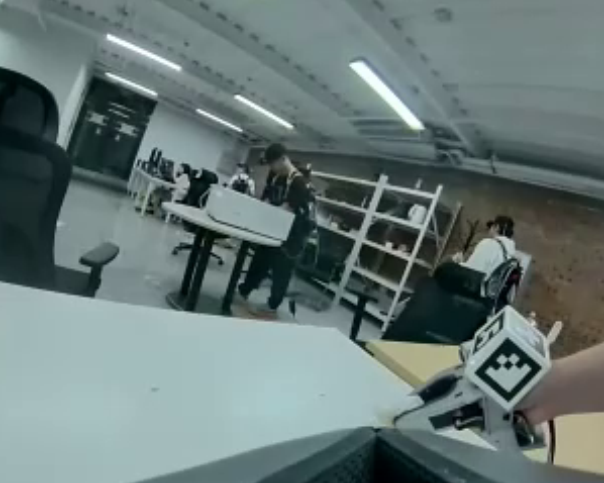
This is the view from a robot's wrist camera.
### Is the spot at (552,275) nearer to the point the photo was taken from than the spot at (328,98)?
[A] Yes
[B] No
[A]

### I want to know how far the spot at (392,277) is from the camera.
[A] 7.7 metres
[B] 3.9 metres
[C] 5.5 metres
[B]

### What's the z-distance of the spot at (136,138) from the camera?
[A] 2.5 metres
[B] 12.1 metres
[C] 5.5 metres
[C]

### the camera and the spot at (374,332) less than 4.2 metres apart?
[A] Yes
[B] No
[A]

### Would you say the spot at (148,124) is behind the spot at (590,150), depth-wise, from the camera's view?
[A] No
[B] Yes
[B]

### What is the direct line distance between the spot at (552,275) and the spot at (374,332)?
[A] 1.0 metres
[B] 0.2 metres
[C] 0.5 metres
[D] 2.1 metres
[D]

